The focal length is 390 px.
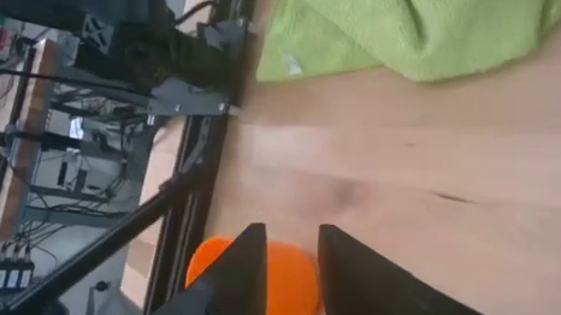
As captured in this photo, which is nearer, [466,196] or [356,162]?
[466,196]

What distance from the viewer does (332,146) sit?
37.9 cm

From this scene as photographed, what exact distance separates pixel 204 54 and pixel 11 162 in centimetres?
145.6

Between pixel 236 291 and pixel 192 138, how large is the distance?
48.0 centimetres

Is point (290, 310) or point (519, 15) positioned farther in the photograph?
point (290, 310)

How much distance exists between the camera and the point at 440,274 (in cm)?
28.3

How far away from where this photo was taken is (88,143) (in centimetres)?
283.2

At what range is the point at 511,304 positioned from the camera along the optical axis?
0.815ft

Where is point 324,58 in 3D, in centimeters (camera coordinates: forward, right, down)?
(40.7, 4.4, -10.1)

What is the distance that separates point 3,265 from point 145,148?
2.968ft

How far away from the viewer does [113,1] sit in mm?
390

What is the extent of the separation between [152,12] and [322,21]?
17.6 centimetres

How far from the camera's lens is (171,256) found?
0.50 meters

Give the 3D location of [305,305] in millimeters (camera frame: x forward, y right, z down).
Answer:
(328, 21, 127)

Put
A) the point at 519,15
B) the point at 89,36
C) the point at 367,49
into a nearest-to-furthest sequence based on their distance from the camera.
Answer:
the point at 519,15
the point at 367,49
the point at 89,36

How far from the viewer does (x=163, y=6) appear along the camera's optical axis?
1.400ft

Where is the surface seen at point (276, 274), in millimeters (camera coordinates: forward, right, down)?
(310, -4, 94)

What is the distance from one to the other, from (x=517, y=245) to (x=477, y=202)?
0.04 metres

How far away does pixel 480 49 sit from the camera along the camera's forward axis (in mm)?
280

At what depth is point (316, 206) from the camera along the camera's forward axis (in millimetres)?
377

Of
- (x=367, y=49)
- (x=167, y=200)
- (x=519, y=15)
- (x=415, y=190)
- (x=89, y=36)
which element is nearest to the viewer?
(x=519, y=15)

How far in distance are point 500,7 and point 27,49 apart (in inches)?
81.29

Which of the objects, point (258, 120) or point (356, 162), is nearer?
point (356, 162)
